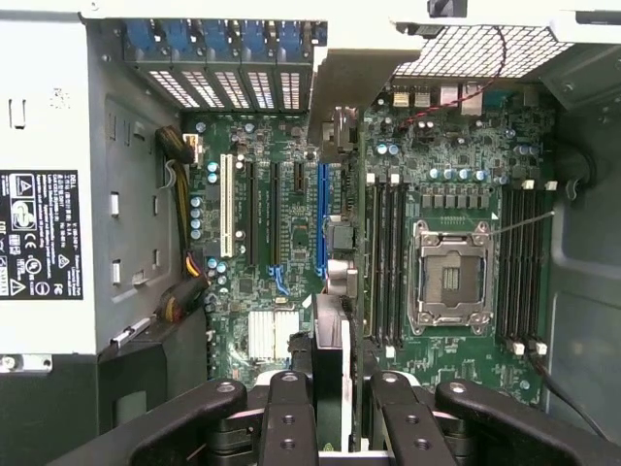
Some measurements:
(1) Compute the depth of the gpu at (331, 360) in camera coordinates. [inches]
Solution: Relative to the camera, the gpu at (331, 360) sits at a depth of 4.7 inches.
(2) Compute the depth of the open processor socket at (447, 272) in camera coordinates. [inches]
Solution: Relative to the camera, the open processor socket at (447, 272) sits at a depth of 13.3 inches.
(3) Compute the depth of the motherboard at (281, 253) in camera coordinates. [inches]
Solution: Relative to the camera, the motherboard at (281, 253) sits at a depth of 13.2 inches.
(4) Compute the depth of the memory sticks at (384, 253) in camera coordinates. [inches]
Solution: Relative to the camera, the memory sticks at (384, 253) sits at a depth of 13.3 inches.
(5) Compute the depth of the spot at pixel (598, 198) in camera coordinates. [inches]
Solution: Relative to the camera, the spot at pixel (598, 198) sits at a depth of 11.6 inches.
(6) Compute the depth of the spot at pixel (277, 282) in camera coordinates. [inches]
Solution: Relative to the camera, the spot at pixel (277, 282) sits at a depth of 12.7 inches.
